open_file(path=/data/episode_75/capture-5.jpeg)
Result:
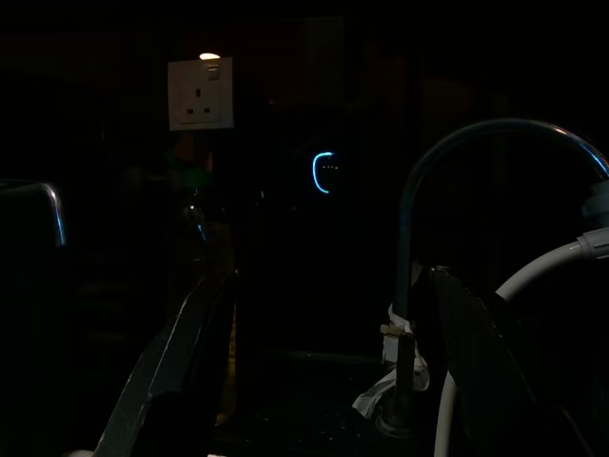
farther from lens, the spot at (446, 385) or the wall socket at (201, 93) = the wall socket at (201, 93)
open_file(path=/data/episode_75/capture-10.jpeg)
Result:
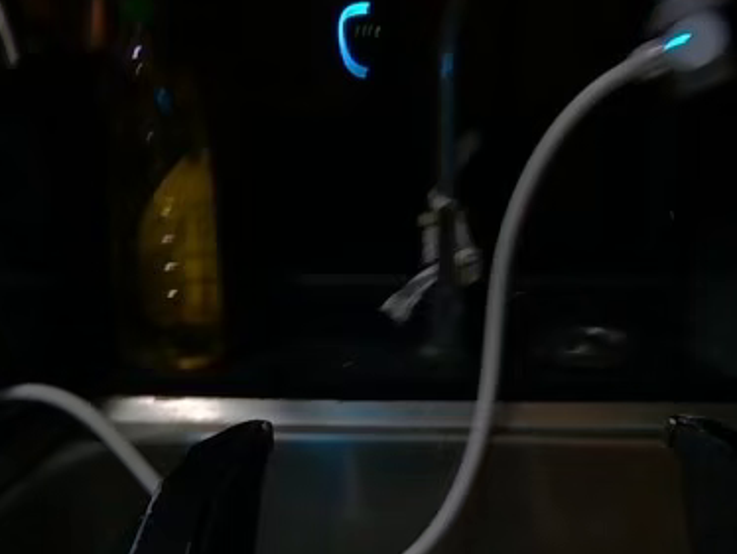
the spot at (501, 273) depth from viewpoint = 0.502 metres
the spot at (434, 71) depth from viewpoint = 0.539 metres
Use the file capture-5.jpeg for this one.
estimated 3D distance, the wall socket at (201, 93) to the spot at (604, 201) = 0.401 metres
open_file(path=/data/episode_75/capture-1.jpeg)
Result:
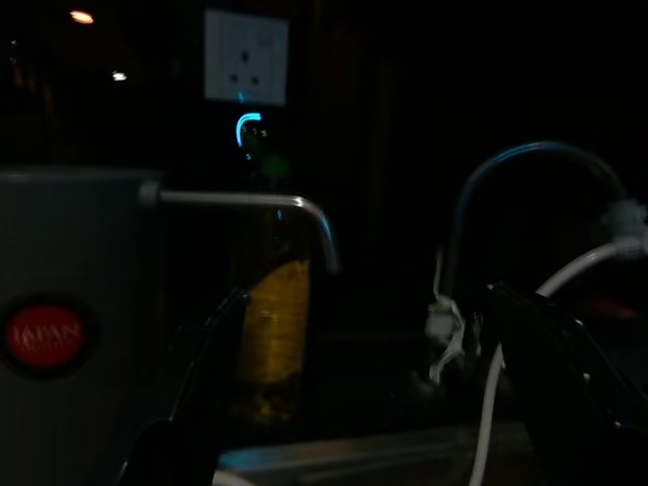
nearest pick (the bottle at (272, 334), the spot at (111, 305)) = the spot at (111, 305)
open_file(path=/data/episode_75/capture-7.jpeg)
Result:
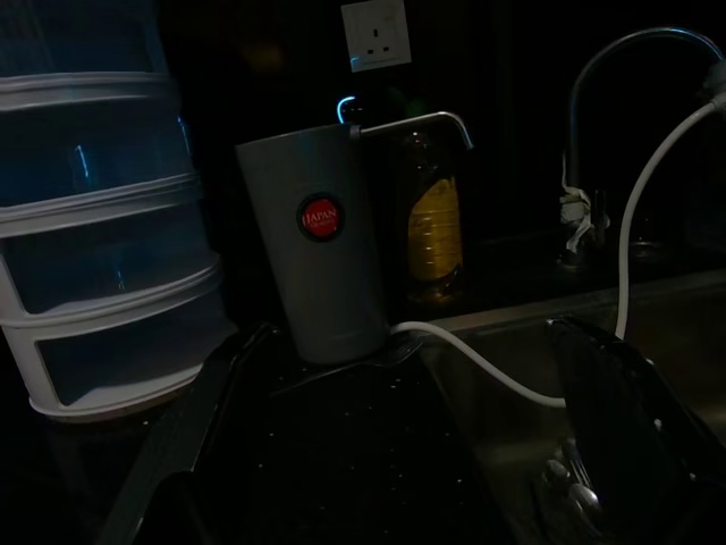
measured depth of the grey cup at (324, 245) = 0.451 metres
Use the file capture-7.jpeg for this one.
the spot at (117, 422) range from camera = 0.449 metres
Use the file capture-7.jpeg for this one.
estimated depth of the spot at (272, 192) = 0.438 metres
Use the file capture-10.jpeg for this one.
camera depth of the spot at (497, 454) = 0.526 metres
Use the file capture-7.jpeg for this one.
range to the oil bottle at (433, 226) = 0.618 metres
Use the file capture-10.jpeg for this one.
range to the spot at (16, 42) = 0.390 metres
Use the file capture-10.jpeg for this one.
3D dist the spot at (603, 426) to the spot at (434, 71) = 0.264 metres
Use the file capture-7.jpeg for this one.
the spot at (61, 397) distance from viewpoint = 0.457 metres
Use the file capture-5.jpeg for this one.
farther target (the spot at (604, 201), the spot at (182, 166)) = the spot at (182, 166)
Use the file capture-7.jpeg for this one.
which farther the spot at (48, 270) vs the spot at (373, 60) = the spot at (373, 60)
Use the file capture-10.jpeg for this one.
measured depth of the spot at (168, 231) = 0.586 metres
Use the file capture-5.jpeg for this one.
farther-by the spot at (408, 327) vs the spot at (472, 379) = 0.270 metres
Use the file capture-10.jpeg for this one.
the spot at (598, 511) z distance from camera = 0.523 metres
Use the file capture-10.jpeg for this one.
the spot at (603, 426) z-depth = 0.524 metres
